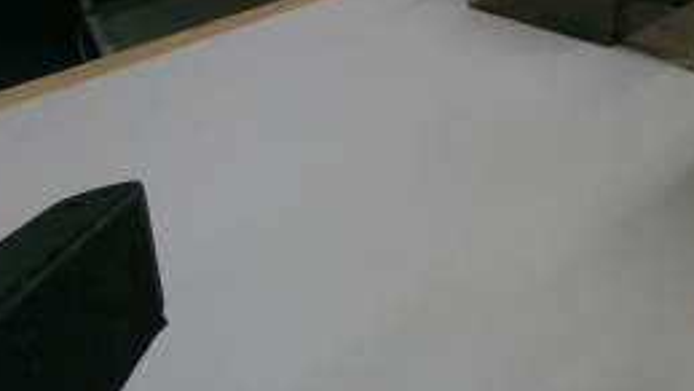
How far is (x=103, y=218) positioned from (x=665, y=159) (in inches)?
10.52

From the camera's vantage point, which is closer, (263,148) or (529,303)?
(529,303)

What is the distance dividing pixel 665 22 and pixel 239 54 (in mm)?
300

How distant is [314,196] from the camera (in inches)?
11.58

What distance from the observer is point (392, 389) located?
19.4cm

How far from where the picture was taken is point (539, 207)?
0.258 m

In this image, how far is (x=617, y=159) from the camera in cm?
27.7

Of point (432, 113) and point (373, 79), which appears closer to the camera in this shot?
point (432, 113)

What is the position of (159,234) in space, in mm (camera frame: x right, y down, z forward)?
(-90, 19, 291)

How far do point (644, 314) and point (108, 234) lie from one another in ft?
0.614

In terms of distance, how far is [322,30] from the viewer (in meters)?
0.478

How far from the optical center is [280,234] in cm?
27.4

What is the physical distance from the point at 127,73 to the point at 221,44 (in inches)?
2.97

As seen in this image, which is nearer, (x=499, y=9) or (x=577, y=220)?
(x=577, y=220)

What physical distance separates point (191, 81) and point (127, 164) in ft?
0.348

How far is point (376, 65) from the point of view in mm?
407

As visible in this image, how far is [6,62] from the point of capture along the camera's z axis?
175.5cm

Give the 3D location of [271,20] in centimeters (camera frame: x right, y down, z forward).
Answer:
(-6.3, -15.0, 51.6)

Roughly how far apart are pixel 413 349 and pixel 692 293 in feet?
0.347

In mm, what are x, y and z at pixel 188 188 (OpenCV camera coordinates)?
(-83, -3, 319)

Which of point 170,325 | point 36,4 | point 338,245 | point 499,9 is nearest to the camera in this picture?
point 170,325

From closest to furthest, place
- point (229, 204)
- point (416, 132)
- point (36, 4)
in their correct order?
point (229, 204) → point (416, 132) → point (36, 4)

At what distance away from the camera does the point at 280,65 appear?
0.432 m
